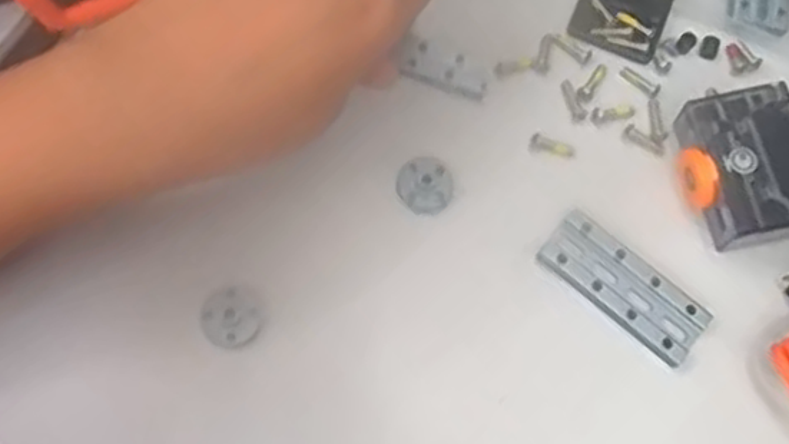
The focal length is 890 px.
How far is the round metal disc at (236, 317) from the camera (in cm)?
32.6
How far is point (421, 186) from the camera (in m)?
0.344
